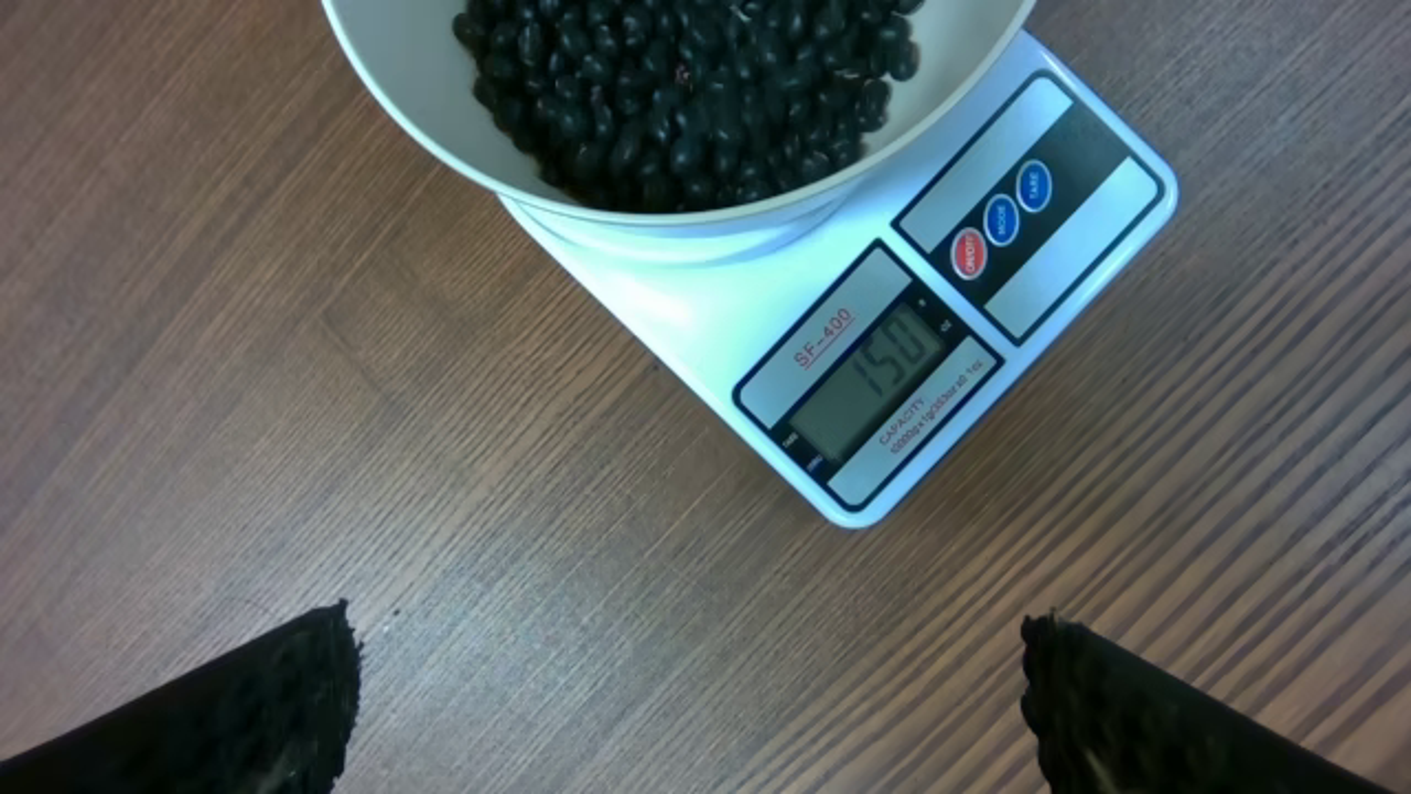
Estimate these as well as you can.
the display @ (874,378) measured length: 5.1cm
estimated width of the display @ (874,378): 2.2cm
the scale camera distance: 22.3cm
